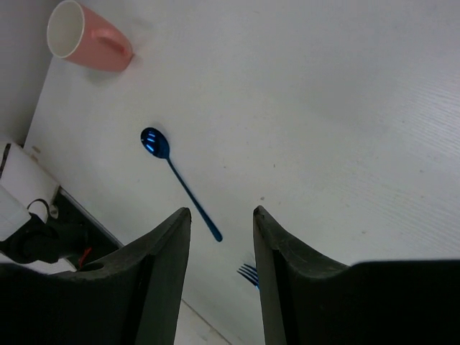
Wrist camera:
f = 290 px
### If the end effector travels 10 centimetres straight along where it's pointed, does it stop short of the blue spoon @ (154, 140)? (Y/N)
Y

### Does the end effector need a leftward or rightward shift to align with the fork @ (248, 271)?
right

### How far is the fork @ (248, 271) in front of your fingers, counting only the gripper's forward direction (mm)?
approx. 68 millimetres

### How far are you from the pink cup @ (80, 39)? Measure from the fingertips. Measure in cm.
approx. 37.3 centimetres

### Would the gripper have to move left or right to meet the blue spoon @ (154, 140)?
left

